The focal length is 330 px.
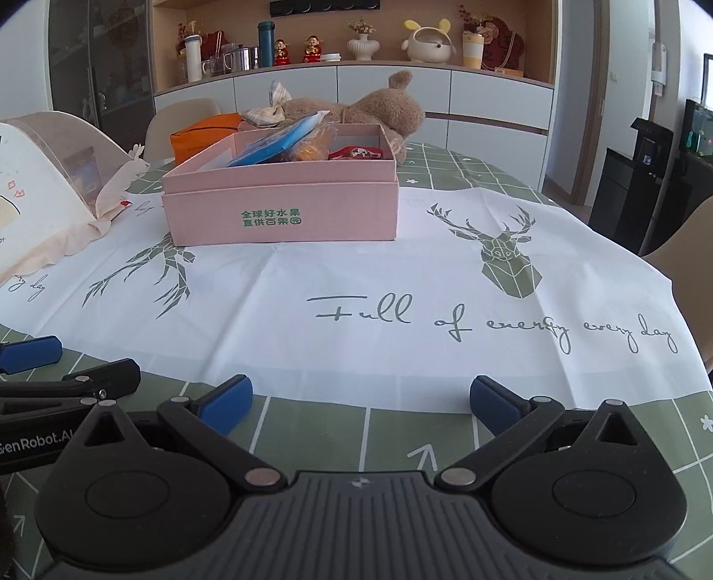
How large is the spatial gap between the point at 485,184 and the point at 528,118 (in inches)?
37.71

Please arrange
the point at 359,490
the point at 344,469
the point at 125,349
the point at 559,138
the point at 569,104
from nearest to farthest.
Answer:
the point at 359,490 → the point at 344,469 → the point at 125,349 → the point at 569,104 → the point at 559,138

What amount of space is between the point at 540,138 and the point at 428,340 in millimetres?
1279

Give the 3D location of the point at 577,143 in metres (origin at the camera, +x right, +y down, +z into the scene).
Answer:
(1.932, -1.384, 2.226)

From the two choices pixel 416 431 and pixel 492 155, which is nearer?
pixel 416 431

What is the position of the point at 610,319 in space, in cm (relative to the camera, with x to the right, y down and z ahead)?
(17.9, 1.4, 18.6)

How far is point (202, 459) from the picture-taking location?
0.06 meters

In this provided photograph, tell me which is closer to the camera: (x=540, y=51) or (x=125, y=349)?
(x=125, y=349)

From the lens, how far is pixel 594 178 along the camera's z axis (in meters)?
2.30

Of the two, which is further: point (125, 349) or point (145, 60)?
point (145, 60)

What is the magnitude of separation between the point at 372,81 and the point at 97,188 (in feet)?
3.22

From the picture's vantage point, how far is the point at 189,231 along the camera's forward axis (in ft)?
0.84

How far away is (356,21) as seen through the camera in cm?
103.9

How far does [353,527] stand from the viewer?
4.4cm

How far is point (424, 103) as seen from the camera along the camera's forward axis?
3.436ft

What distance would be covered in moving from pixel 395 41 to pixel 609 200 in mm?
1555

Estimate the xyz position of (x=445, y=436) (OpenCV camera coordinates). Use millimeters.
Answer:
(38, 59, 134)

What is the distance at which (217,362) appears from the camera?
0.17 m

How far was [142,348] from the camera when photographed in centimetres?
17.1

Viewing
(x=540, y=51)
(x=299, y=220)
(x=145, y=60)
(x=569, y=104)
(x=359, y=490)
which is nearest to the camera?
(x=359, y=490)

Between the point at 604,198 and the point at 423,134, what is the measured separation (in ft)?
4.60

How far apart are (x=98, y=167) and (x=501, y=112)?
4.135 ft

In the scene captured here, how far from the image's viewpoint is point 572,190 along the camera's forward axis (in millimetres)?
2482
